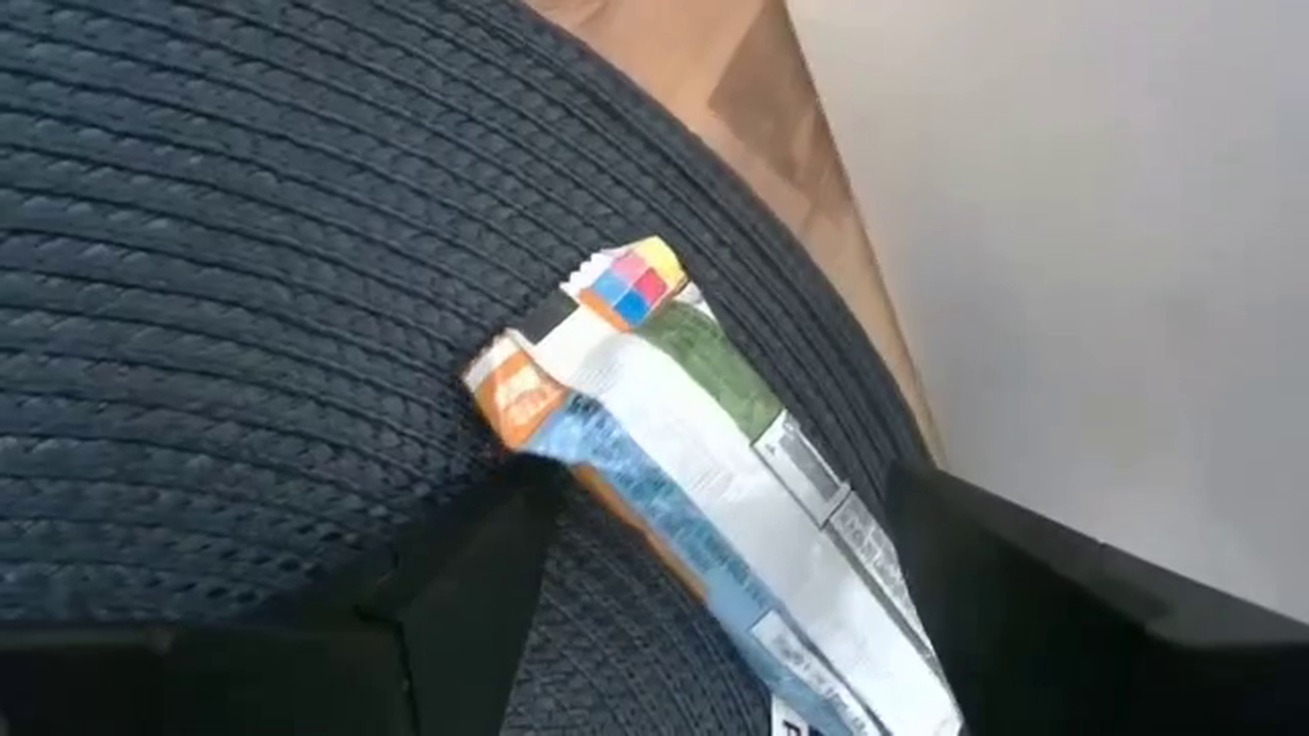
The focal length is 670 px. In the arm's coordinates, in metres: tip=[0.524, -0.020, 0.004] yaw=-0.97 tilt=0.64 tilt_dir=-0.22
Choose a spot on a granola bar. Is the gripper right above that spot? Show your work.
Granola bar: at (698, 491)
Spot straight below the gripper: (721, 485)
Error right in the picture: about -0.009 m
Error up in the picture: about 0.000 m
Picture right, in the arm's axes = (cos(yaw), sin(yaw)) = (cos(-0.97), sin(-0.97)) = (0.565, -0.825)
Picture up, in the arm's axes = (-sin(yaw), cos(yaw)) = (0.825, 0.565)
Move = error right * picture right + error up * picture up = -0.009 * (0.565, -0.825) + 0.000 * (0.825, 0.565) = (-0.005, 0.007) m
Goal = tip + move = (0.524, -0.020) + (-0.005, 0.007) = (0.519, -0.013) m
Length of the move = sqrt((-0.005)^2 + 0.007^2) = 0.009 m
Lined up (within 0.02 m)? 0.009 < 0.02, so yes
